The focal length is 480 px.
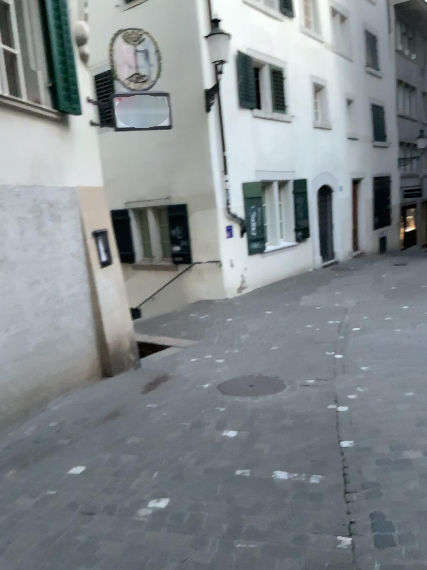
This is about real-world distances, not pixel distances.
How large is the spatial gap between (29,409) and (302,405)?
240 cm

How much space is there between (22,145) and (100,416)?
2.49 m

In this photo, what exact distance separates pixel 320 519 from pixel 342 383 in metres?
2.40

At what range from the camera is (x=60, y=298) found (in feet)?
15.9

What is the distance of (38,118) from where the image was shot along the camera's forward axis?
4.55 meters

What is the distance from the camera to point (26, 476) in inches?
119

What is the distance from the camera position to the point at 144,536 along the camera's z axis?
7.60 ft

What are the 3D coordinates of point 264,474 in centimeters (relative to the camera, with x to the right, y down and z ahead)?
(32, 120, 295)

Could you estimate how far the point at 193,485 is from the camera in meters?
2.82

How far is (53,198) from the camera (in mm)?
4809

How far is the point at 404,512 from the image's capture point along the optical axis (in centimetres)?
247

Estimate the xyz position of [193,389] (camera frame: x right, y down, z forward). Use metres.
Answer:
(-0.19, 1.11, 4.79)

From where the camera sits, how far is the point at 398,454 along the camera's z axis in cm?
314

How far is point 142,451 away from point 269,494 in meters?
1.03

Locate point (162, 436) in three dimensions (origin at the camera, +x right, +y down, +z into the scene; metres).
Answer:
(-0.38, 1.19, 3.61)

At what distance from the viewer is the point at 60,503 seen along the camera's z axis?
2668mm
